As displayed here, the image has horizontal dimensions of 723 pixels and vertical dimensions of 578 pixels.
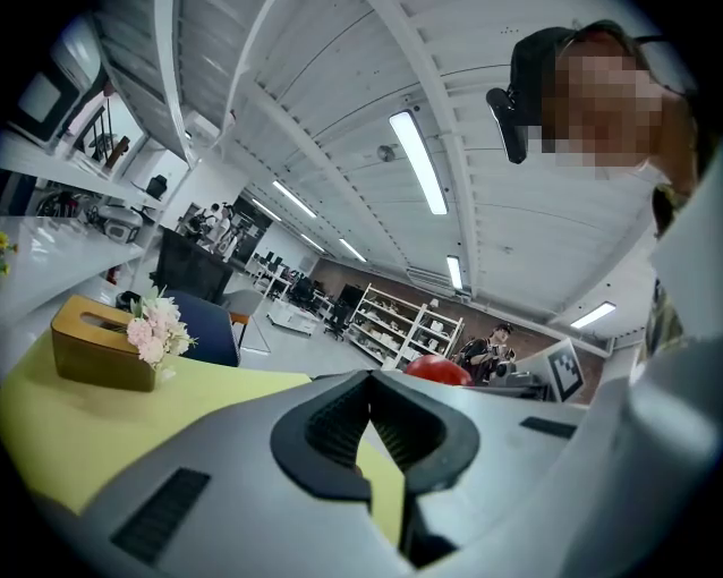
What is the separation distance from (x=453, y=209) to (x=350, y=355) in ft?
11.641

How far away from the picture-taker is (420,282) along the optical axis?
4595 millimetres

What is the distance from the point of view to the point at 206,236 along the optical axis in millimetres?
2273

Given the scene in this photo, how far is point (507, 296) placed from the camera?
127.43 inches

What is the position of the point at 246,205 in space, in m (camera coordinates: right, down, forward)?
(-3.418, -2.463, 4.227)

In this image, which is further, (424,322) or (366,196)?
(424,322)

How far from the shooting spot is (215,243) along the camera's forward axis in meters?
2.376

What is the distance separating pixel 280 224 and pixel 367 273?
114.32 inches

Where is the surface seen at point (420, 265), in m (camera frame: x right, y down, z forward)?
(1.607, -0.628, 4.453)

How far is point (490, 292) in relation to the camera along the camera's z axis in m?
3.586

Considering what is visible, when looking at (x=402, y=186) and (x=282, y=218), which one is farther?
(x=282, y=218)

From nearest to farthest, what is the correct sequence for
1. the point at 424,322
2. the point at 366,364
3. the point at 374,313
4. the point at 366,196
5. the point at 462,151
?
the point at 462,151, the point at 366,196, the point at 366,364, the point at 424,322, the point at 374,313

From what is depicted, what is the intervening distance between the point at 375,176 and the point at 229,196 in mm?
4068

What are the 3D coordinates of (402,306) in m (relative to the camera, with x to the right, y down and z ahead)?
(1.138, 0.486, 4.619)

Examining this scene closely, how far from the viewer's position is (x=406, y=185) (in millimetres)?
2188

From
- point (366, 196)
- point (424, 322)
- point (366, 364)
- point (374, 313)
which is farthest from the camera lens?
point (374, 313)

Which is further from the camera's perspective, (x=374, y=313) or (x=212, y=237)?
(x=374, y=313)

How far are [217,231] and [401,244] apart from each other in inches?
149.69

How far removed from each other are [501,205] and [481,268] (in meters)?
1.652

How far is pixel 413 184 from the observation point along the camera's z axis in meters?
2.103

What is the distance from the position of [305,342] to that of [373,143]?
346.0 cm

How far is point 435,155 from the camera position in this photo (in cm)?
151.5

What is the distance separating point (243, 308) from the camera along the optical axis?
1412mm
